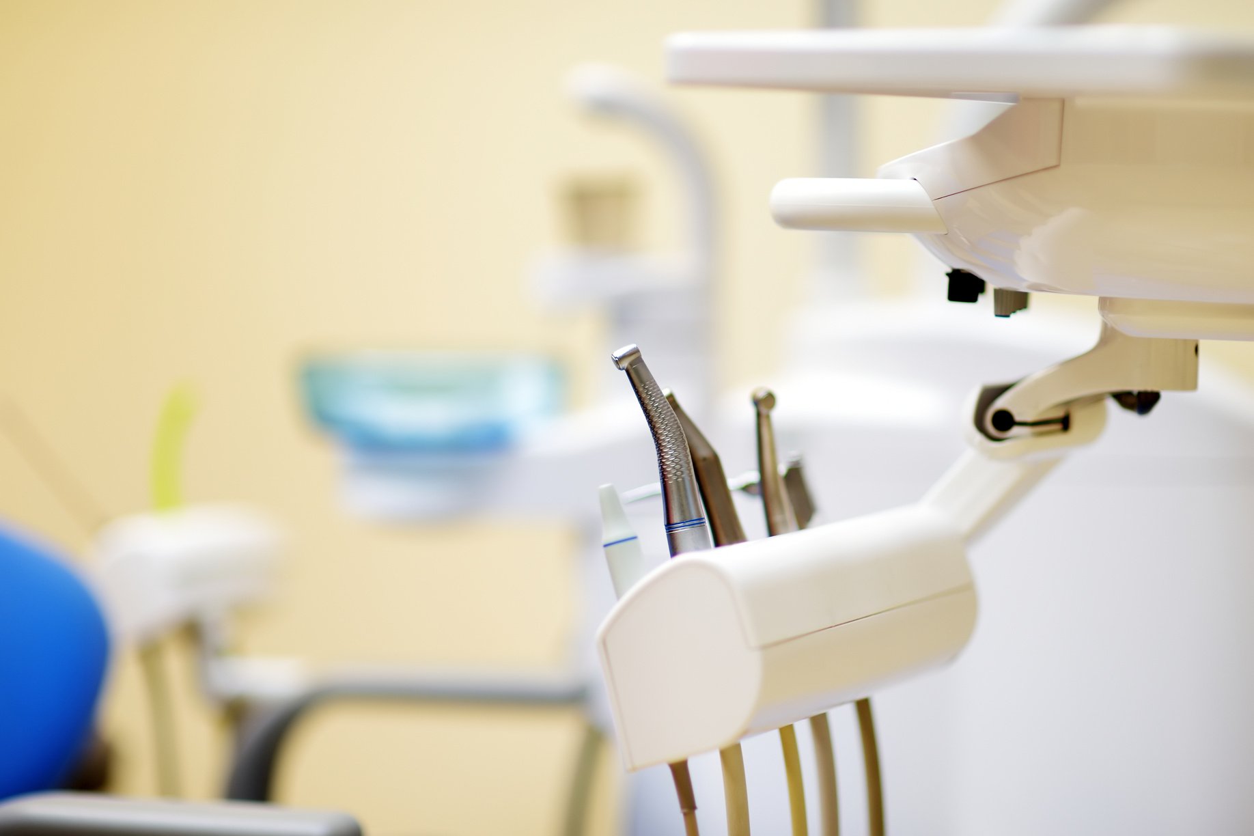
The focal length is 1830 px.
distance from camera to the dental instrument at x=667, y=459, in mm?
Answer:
Around 841 millimetres.
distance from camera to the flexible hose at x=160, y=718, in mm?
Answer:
Around 1549 millimetres.
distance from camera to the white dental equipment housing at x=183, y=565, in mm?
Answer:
Around 1599 millimetres.
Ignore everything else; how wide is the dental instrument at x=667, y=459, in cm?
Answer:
Around 1.5 centimetres.
